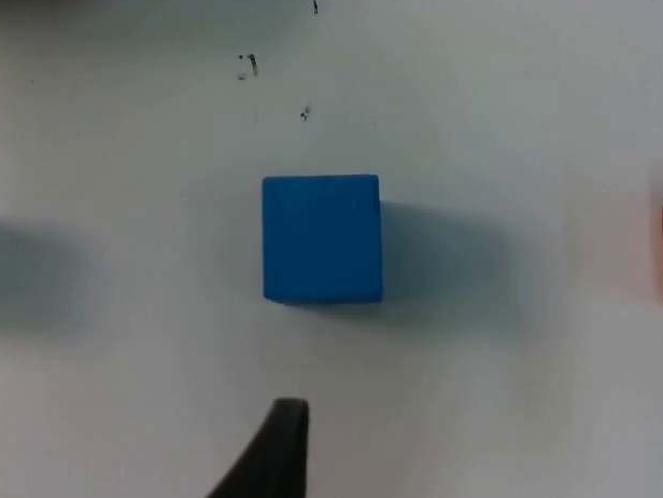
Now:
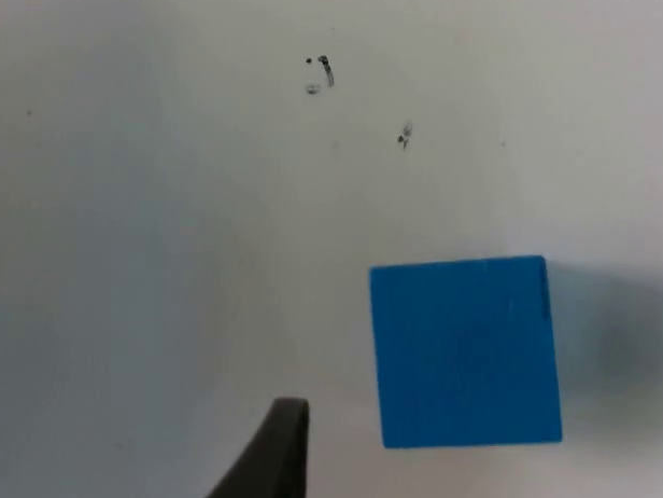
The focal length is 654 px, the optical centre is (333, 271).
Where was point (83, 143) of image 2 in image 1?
[68, 104]
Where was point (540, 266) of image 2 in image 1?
[375, 182]
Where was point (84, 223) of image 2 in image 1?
[62, 162]
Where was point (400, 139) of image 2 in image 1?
[302, 115]
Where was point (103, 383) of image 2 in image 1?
[65, 281]
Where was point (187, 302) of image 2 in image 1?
[136, 223]
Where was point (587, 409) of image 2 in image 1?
[420, 309]
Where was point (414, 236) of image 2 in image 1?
hidden
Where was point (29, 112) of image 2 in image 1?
[30, 80]
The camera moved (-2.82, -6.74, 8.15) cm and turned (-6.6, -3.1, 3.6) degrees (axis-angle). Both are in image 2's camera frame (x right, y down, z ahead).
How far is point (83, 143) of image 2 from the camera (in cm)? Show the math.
In image 1: (68, 104)
Lens distortion: small
Corrected for the turn = (68, 104) rotated by (6.6, 3.1, -3.6) degrees = (87, 42)
Disparity in y = 42 - 143 = -101 px
Pixels from centre = 42 - 271 = -229 px
Depth = (focal length · move down - pixels from centre · move ahead) / disparity = (654 · (-6.74) - (-229) · 8.15) / (-101) = (-4407.96 - (-1866.35)) / (-101) = -2541.61 / (-101) = 25.2 cm
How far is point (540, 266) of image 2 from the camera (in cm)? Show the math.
In image 1: (375, 182)
Lens distortion: small
Corrected for the turn = (375, 182) rotated by (6.6, 3.1, -3.6) degrees = (404, 99)
Disparity in y = 99 - 266 = -167 px
Pixels from centre = 99 - 271 = -172 px
Depth = (focal length · move down - pixels from centre · move ahead) / disparity = (654 · (-6.74) - (-172) · 8.15) / (-167) = (-4407.96 - (-1401.8)) / (-167) = -3006.16 / (-167) = 18.0 cm
